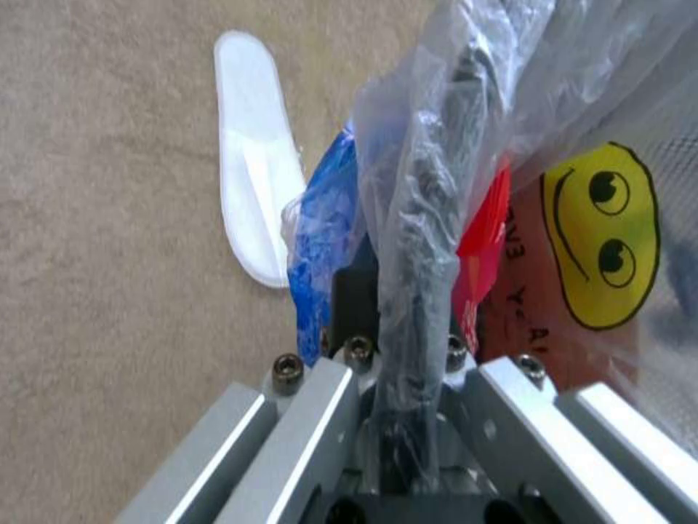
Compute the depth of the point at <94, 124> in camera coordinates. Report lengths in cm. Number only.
35
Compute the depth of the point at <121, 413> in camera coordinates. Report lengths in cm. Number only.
29
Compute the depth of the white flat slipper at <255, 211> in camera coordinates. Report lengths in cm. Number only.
40
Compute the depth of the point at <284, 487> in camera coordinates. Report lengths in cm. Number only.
6
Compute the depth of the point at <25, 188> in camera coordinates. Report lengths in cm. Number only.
31
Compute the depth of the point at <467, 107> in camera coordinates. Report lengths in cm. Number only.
9
